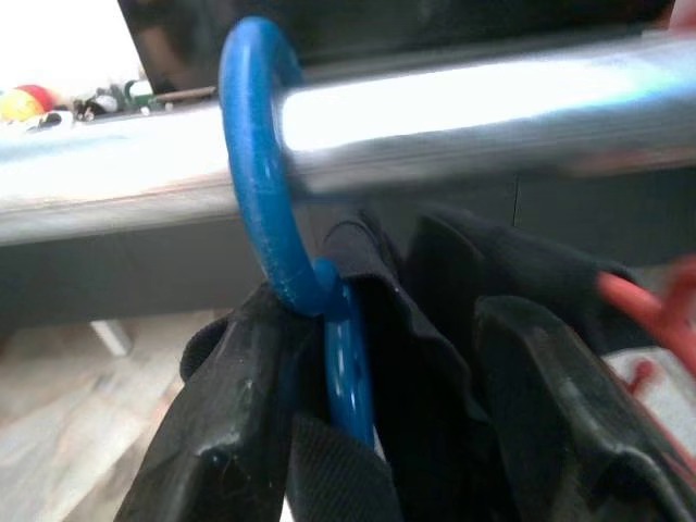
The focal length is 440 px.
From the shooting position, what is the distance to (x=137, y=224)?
0.096 meters

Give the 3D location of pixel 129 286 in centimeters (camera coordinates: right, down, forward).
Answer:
(-46.9, 5.2, 93.3)

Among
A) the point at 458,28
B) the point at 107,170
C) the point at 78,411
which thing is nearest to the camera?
the point at 107,170

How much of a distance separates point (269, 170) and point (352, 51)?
2.979 feet

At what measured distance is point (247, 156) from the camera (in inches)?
2.67

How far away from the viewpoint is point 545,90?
74 mm

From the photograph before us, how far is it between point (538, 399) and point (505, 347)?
1.5cm

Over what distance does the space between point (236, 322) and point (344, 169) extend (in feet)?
0.113

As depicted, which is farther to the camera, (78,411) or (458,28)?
(78,411)

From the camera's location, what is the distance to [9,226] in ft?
0.329

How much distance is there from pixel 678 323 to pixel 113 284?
100.4 centimetres

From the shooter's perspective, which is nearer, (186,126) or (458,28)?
(186,126)

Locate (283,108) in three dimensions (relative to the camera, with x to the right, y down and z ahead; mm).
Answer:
(-12, -28, 79)

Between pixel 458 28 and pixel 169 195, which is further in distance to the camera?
pixel 458 28

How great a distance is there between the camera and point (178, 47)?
89.6 centimetres

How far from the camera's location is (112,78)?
109.0 centimetres

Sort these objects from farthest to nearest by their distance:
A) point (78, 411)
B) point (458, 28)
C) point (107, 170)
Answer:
point (78, 411) > point (458, 28) > point (107, 170)

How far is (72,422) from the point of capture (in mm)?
1042

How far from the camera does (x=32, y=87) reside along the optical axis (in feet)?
3.363

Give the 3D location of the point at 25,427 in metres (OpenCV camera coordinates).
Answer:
(-0.777, 0.396, 1.049)

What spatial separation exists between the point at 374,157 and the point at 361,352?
0.047 m

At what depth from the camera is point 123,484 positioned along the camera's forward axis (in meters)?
0.898

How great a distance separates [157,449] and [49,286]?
1.067 meters
